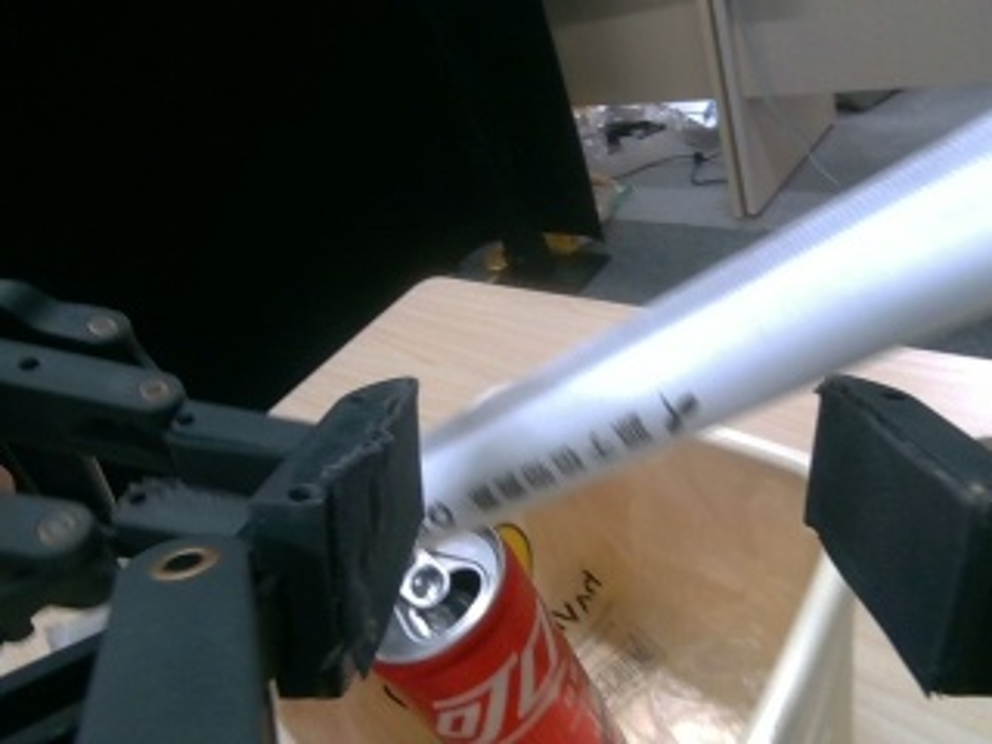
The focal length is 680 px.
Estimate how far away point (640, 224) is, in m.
1.978
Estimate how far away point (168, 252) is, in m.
1.150
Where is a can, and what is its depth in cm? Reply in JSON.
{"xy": [478, 664], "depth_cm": 20.2}
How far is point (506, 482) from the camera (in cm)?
14.0
